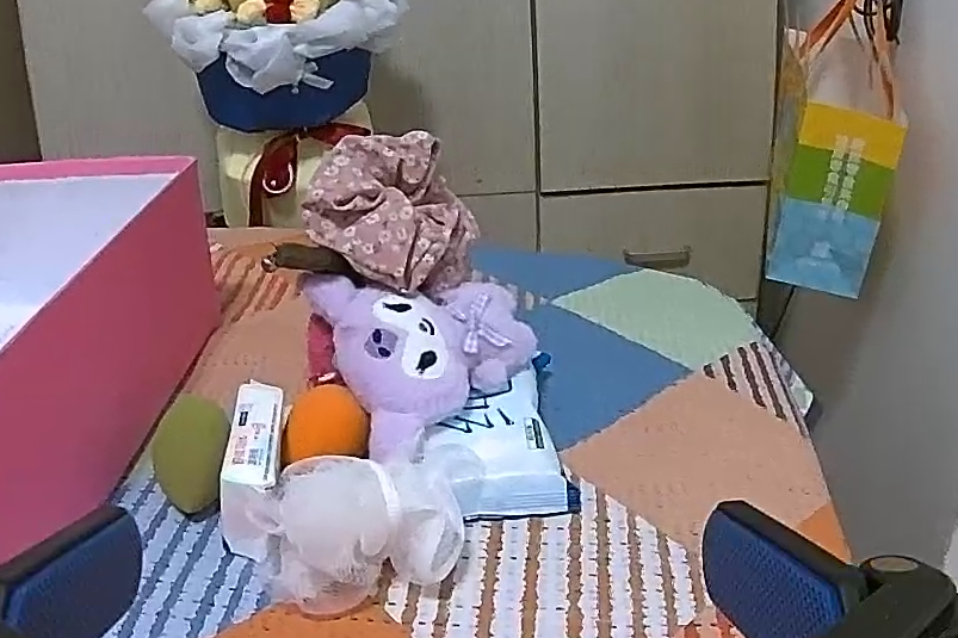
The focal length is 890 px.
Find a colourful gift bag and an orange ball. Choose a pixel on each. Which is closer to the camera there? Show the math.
Colourful gift bag: pixel (840, 124), depth ~ 73.7 cm
Orange ball: pixel (323, 420), depth ~ 40.9 cm
Compare the depths: 40.9 < 73.7
Closer: orange ball
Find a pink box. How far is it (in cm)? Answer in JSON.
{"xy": [12, 280], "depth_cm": 57.4}
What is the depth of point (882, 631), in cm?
7.2
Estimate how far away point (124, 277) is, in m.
0.420
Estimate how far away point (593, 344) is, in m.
0.530
